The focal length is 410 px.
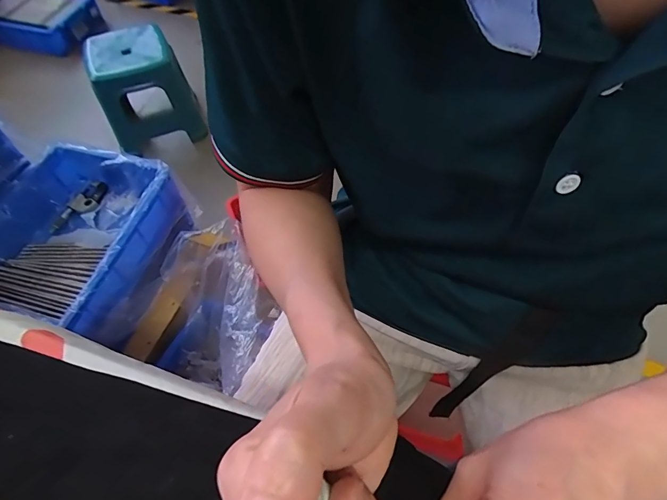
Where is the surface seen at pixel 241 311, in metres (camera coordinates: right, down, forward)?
(-0.173, 0.116, 0.762)

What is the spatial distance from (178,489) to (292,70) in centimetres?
21.6

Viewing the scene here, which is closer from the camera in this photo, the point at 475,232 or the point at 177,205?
the point at 475,232

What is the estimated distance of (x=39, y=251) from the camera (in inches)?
35.26

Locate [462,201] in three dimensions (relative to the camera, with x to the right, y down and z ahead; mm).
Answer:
(72, -27, 227)

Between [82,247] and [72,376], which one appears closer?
[72,376]

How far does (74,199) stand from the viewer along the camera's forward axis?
0.964 metres

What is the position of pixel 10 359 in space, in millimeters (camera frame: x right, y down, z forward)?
(-189, 64, 237)

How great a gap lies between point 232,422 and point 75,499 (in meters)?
0.080

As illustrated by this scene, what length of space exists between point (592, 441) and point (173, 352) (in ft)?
2.782

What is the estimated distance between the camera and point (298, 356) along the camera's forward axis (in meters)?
0.443

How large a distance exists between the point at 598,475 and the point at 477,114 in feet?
0.496

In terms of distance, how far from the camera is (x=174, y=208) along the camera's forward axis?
94.3cm

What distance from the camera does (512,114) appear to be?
17.1 cm

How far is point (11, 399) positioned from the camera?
220mm

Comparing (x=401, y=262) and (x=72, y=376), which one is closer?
(x=72, y=376)

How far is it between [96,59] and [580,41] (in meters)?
1.271

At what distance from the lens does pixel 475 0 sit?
0.441ft

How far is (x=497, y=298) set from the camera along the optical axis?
1.046ft

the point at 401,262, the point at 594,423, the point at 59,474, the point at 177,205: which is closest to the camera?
the point at 594,423

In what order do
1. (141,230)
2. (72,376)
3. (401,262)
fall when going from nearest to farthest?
(72,376), (401,262), (141,230)

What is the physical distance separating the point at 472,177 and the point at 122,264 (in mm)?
800

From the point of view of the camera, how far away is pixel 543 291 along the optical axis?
28.5 cm
